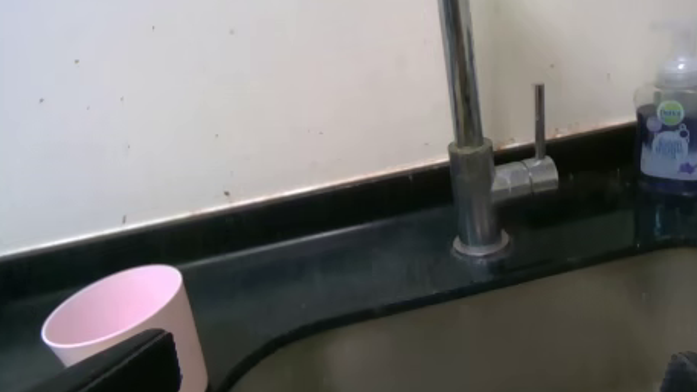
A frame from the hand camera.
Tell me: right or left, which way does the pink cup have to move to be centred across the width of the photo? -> right
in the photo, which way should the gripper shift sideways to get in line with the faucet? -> right
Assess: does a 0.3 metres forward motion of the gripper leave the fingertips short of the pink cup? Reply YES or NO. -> NO
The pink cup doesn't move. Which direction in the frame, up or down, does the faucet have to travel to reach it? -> down
